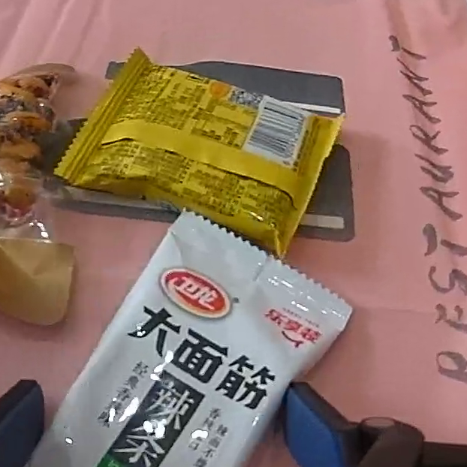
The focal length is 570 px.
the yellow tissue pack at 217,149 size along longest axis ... 8.4cm.
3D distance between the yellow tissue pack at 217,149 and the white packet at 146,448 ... 10.5cm.
